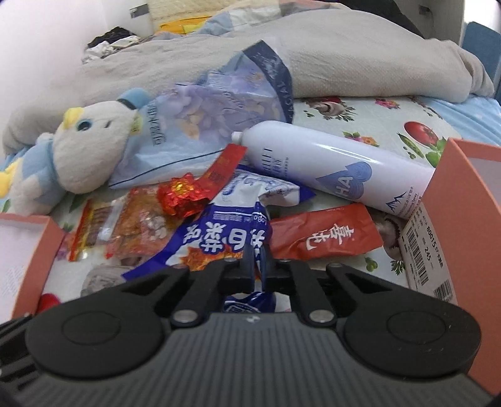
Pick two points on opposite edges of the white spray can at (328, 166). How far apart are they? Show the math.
Physical span ≈ 5.6 cm
Edge pixels: (321, 190), (338, 136)
Span in pixels = √((338 − 321)² + (190 − 136)²) = 57 px
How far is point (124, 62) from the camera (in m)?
0.425
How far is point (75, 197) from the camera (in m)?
0.266
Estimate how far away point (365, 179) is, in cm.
19.3
